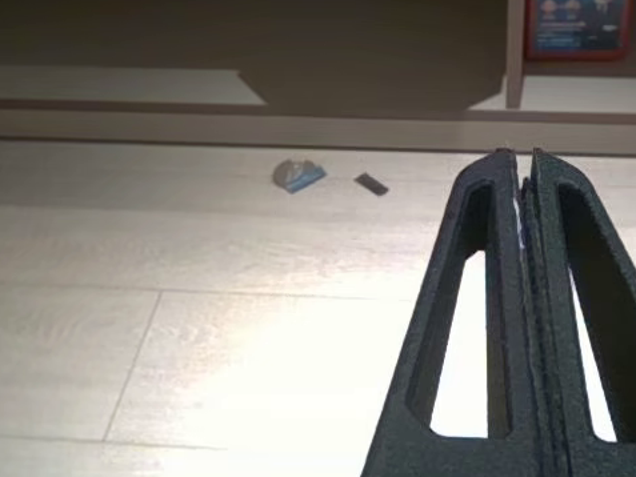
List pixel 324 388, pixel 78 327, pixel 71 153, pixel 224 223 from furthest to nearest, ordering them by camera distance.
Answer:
pixel 71 153
pixel 224 223
pixel 78 327
pixel 324 388

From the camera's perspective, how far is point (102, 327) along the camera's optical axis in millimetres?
1000

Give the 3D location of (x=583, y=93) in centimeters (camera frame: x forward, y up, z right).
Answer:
(106.3, 18.5, 33.9)

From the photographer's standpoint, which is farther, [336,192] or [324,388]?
[336,192]

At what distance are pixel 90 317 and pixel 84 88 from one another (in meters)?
0.339

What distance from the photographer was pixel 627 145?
3.471 feet

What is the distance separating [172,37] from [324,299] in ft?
1.583

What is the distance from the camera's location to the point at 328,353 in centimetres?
93.1

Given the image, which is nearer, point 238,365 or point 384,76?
point 238,365

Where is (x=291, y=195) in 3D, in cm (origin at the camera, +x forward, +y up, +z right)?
(110.7, 5.6, -2.7)

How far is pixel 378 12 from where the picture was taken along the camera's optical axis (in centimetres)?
122.9

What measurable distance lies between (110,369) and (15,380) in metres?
0.098

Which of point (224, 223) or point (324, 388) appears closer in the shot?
point (324, 388)

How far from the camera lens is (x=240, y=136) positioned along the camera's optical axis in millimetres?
1161

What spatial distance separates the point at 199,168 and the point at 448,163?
323 mm

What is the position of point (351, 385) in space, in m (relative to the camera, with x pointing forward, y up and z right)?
(0.901, -0.150, 0.039)

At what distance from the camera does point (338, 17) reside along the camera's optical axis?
123.1cm

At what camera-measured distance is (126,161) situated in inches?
46.77

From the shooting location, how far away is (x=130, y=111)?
3.822ft

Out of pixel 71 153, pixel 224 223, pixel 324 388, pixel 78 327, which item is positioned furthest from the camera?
pixel 71 153

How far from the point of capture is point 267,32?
1231 millimetres

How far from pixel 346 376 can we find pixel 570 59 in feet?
1.702

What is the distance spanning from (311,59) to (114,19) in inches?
12.31
